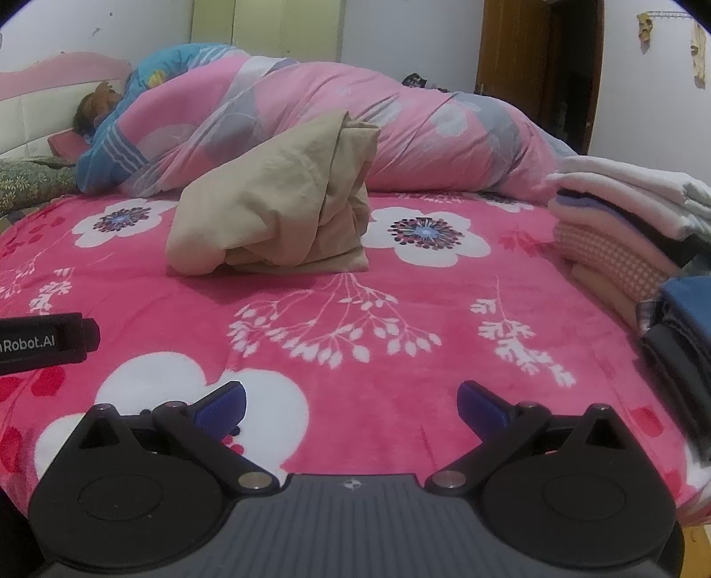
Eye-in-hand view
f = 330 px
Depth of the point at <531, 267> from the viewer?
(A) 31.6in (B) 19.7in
B
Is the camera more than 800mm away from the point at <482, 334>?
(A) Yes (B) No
B
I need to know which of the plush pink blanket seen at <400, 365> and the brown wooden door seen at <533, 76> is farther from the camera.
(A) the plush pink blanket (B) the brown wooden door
B
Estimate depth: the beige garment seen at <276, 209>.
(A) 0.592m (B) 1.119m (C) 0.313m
C
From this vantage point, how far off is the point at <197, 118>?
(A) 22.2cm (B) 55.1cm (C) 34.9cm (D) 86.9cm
B
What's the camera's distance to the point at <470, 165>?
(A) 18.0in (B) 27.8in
B
